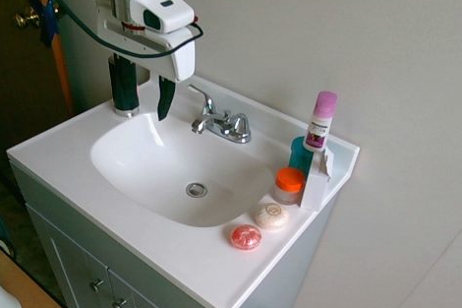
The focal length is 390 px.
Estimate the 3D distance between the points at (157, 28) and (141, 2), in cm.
4.0
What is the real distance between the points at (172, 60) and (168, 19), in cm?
6.1
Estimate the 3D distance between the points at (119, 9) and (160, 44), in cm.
7.5
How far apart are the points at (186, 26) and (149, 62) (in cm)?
8.7
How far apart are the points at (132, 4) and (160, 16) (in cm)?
4.7
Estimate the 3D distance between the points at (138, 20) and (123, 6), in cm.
2.8
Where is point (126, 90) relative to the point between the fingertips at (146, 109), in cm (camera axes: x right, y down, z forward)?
-3.7, -3.4, -0.8
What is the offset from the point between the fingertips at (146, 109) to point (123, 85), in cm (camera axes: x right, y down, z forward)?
-4.2, -4.2, -1.0
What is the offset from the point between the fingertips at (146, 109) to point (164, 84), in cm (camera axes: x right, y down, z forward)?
4.1, -2.0, -8.5
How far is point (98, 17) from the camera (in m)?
0.641
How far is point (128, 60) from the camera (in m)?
0.679
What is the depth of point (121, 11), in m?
0.562
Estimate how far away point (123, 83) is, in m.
0.706
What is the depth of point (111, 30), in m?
0.638
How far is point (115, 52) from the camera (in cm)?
67.4
